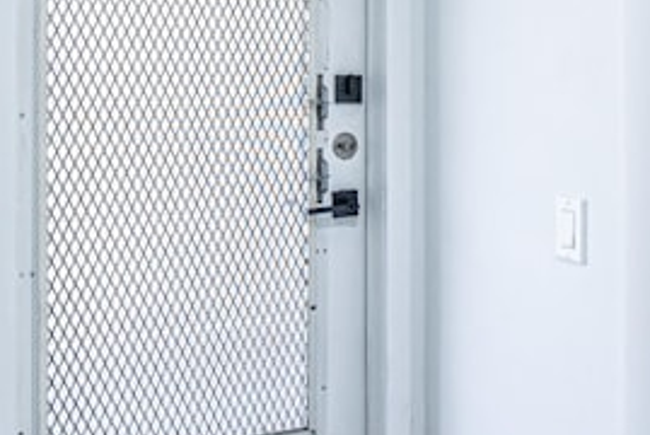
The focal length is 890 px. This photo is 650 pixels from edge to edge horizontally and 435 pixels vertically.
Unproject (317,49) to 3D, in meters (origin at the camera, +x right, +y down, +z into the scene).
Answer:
(-0.01, -0.40, 2.11)

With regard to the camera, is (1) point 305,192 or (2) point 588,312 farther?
(1) point 305,192

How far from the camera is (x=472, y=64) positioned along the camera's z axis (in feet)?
6.25

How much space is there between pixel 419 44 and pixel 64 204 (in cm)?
88

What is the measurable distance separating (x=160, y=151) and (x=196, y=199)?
0.13m

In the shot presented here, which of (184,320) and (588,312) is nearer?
(588,312)

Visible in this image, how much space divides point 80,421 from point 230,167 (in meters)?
0.64

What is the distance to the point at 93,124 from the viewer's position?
1945 millimetres

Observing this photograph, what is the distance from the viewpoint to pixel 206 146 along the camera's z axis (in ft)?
6.66

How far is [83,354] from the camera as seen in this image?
1.98m

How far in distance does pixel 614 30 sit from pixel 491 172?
19.0 inches

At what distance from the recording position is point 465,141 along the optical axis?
1955 mm

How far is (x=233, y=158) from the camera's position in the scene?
2.05 meters

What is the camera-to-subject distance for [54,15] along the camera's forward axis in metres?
1.91

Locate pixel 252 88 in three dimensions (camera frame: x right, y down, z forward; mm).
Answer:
(-163, -297, 2060)

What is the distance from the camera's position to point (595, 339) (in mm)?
1537

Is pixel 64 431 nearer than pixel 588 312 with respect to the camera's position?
No

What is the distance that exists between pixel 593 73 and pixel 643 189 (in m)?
0.23

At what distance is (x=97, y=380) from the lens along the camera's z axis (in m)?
2.00

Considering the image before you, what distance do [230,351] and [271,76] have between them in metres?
0.65

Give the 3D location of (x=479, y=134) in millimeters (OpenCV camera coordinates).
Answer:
(334, -180, 1891)
